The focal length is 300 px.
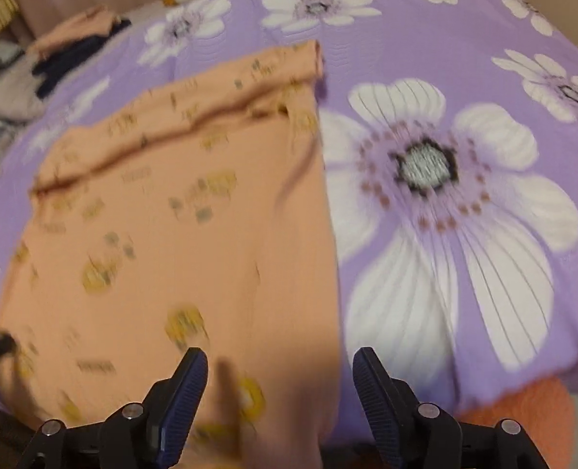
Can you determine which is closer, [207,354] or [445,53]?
[207,354]

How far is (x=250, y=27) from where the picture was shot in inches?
18.06

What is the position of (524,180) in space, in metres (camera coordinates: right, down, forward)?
(0.158, -0.044, 0.154)

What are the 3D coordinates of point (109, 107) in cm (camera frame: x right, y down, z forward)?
(-29.2, -22.4, 40.2)

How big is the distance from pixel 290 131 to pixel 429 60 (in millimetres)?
219

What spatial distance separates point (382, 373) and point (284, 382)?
4.9 cm

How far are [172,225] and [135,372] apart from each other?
0.310ft

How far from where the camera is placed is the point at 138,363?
0.448 ft

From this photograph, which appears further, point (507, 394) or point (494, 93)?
point (494, 93)

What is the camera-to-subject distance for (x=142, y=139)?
0.251m

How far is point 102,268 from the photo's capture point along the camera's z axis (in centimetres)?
17.6

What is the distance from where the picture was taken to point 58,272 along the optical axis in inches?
7.24

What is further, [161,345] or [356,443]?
[161,345]

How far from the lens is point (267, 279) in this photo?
0.146 metres

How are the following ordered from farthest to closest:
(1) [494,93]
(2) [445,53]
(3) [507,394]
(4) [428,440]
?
(2) [445,53]
(1) [494,93]
(3) [507,394]
(4) [428,440]

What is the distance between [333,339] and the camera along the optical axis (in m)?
0.124

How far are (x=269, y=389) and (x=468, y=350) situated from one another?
94 millimetres

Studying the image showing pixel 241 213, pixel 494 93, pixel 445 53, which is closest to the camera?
pixel 241 213

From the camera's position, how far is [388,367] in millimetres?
118

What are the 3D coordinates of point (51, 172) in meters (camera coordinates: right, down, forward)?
(-0.263, -0.082, 0.254)

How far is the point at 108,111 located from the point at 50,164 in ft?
0.552

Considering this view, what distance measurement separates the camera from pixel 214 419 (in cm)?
11.8

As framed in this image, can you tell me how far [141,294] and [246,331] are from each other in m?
0.072
